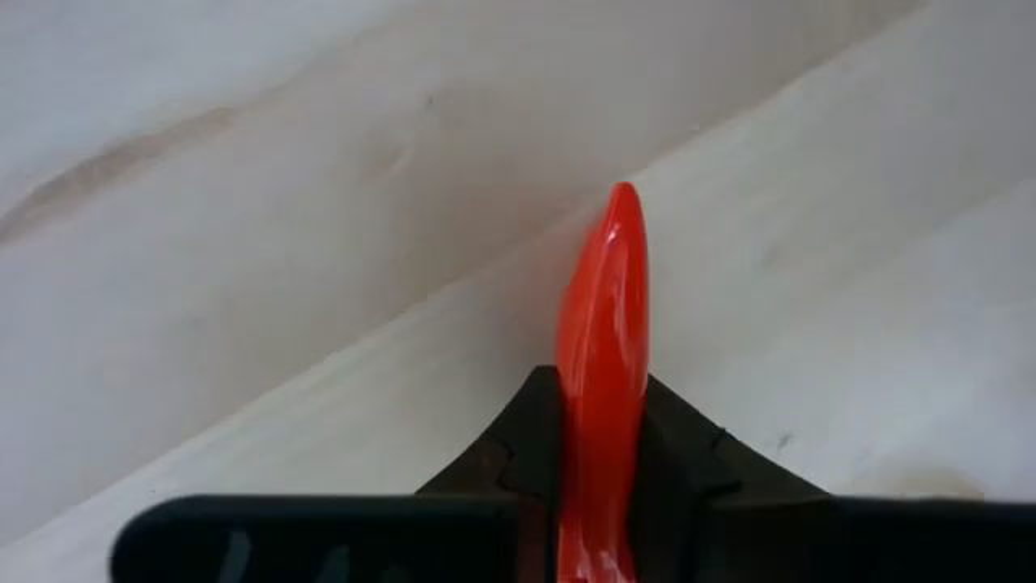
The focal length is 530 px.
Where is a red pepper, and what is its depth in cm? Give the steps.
Pixel: (602, 373)
Edge pixels: (560, 382), (646, 382)
Apparent size = 646 - 560 = 86 px
Physical size ≈ 1.4 cm
Depth = focal length * physical size / apparent size = 530 * 1.4 / 86 = 8.6 cm
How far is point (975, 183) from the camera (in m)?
0.117
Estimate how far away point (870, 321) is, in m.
0.119
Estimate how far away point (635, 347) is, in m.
0.087
